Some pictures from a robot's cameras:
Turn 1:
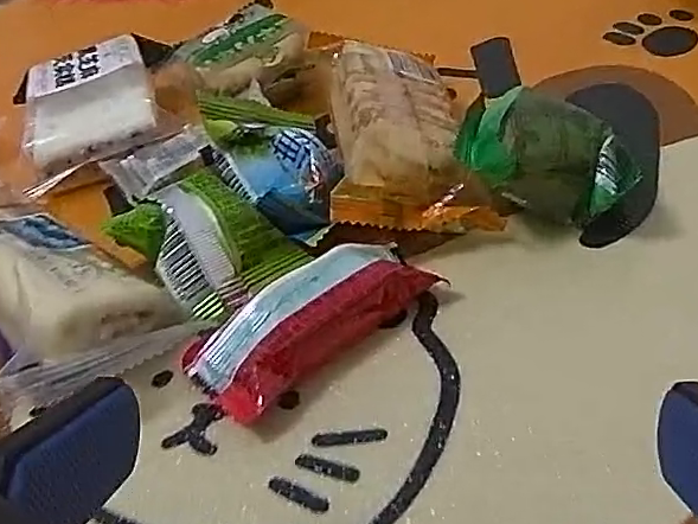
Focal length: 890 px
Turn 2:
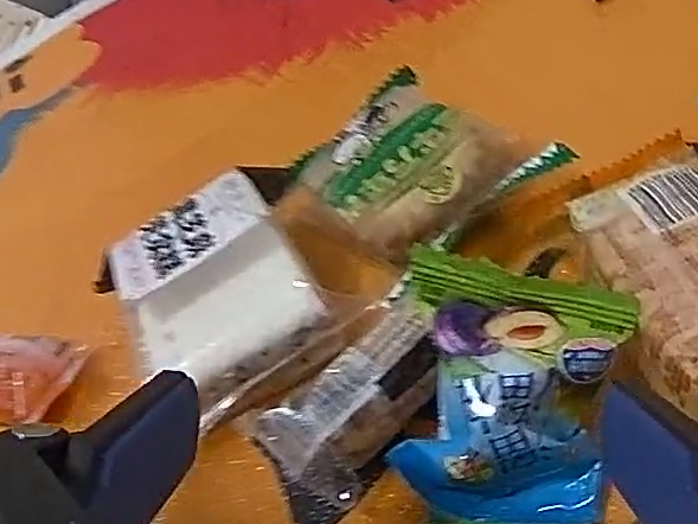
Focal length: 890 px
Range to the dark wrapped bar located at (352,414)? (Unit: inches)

7.5

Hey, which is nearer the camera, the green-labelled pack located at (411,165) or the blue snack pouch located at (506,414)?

blue snack pouch

